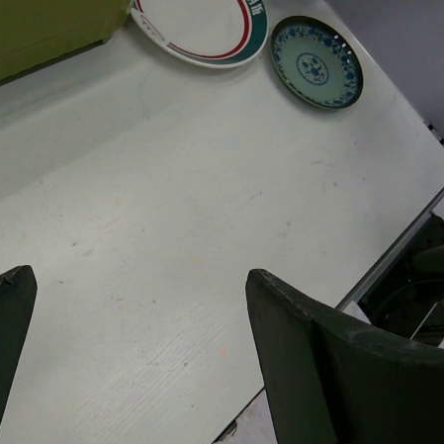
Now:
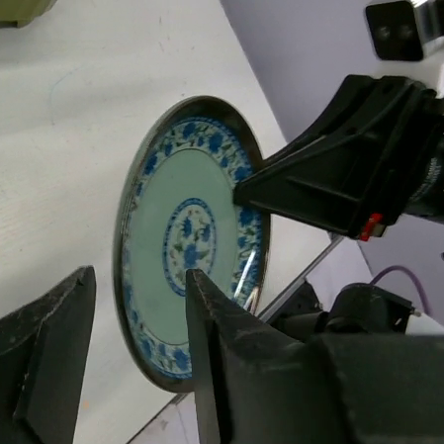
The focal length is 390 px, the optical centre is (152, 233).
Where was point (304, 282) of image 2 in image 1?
[431, 215]
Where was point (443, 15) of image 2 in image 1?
moved
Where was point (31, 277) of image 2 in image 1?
[156, 251]
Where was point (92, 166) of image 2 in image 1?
[188, 147]
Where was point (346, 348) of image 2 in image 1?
on the gripper
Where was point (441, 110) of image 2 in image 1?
moved
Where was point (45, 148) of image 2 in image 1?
[146, 141]
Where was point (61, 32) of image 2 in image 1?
[138, 35]
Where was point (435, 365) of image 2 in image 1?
on the gripper
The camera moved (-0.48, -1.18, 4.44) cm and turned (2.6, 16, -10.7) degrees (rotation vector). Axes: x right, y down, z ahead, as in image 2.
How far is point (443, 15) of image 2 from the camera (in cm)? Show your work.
Match in image 1: it moved, so can't triangulate
Depth by eye ≈ 22.9 cm
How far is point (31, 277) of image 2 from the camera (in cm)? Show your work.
Match in image 1: (156, 251)
Lens distortion: small
Without the rotation = (156, 251) rotated by (-2.6, -16, 10.7) degrees = (40, 260)
Disparity in y = 260 - 277 = -17 px
Pixels from centre = 260 - 233 = 27 px
Depth = (focal length · move down - pixels from centre · move ahead) / disparity = (390 · (-1.18) - 27 · 4.44) / (-17) = (-460.2 - 119.88) / (-17) = -580.08 / (-17) = 34.1 cm
